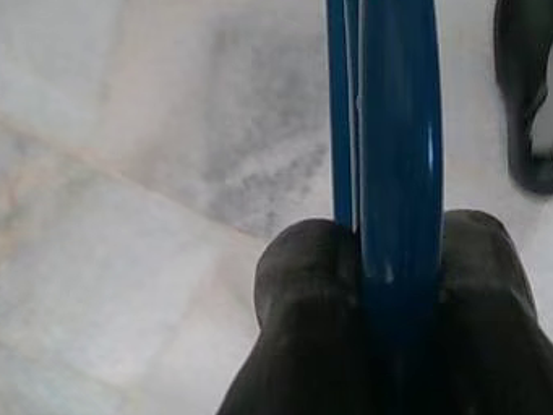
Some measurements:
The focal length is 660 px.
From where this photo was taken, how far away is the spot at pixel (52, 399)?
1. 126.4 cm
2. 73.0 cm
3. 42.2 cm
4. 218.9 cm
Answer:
2
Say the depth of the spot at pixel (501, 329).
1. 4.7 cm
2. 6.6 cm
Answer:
2
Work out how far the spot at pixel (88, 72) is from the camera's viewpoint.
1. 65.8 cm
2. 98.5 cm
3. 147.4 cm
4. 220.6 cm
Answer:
1
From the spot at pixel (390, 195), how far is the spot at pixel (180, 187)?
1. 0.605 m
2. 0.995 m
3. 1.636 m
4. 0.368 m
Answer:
1
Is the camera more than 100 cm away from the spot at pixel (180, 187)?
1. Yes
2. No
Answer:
2
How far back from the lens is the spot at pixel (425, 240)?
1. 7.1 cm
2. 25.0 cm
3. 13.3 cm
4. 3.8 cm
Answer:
1
